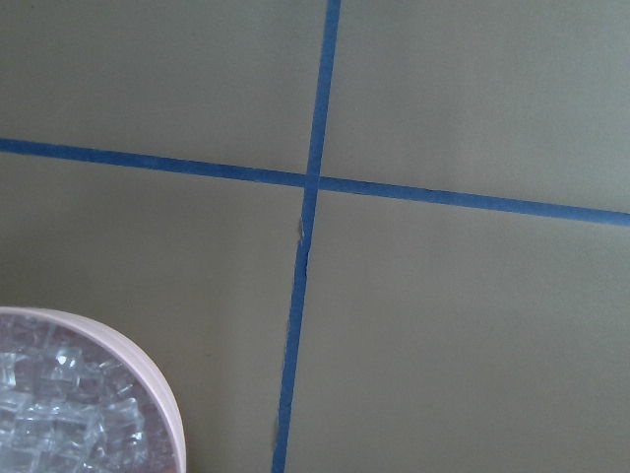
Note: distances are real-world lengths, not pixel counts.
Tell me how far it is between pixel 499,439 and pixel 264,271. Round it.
9 in

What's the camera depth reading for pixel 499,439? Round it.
14 in

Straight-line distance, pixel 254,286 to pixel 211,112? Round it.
5 in

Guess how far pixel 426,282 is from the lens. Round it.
14 in

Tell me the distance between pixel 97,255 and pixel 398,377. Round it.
10 in

